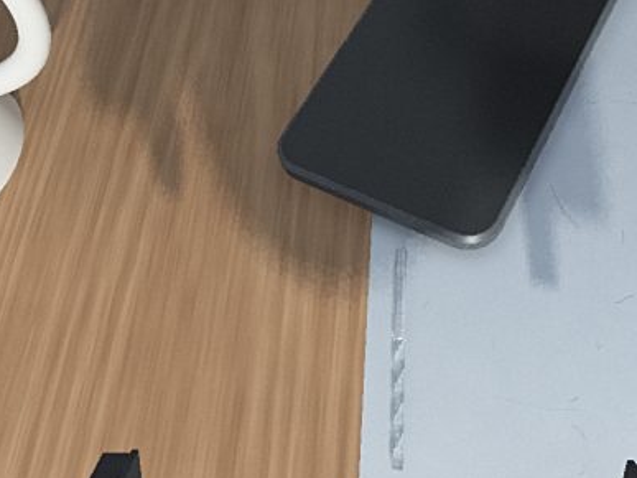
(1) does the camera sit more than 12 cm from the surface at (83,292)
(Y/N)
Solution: Y.
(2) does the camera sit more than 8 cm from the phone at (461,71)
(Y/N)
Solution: Y.
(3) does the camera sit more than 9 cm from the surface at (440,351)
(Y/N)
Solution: Y.
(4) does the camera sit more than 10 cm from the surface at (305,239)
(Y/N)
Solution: Y.
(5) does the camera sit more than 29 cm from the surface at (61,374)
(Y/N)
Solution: N.
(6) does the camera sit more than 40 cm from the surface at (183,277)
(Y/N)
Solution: N.
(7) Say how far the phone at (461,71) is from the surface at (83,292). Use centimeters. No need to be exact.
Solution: 14 cm.
